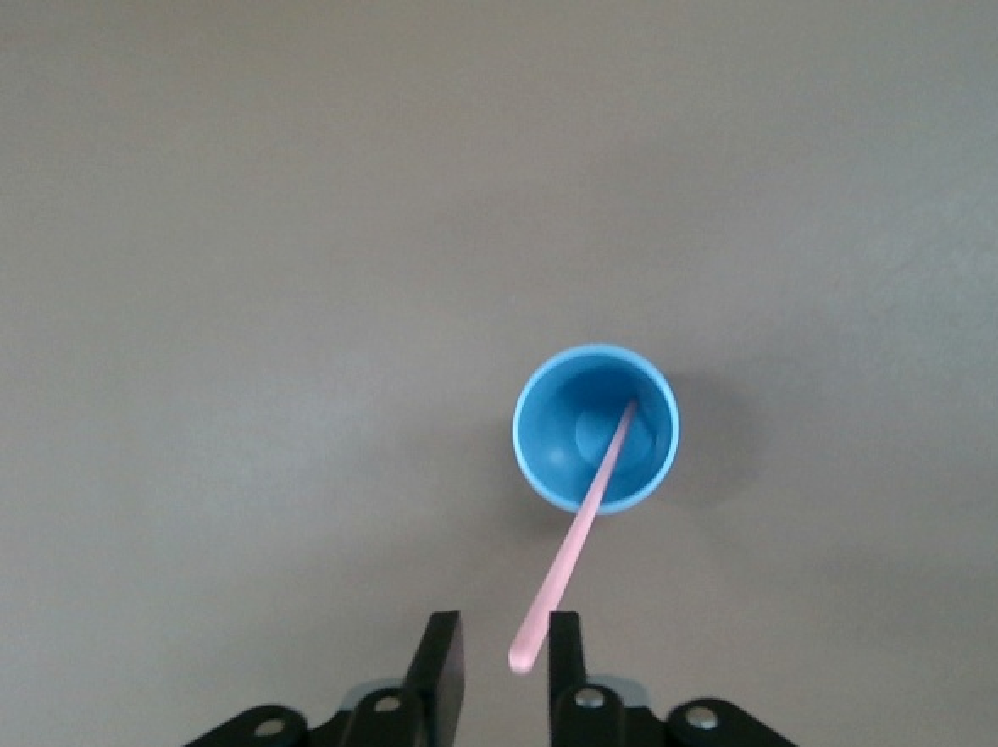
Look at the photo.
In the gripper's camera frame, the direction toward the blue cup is up.
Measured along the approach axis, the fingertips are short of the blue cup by 8 inches.
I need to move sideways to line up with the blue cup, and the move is 1 inch right.
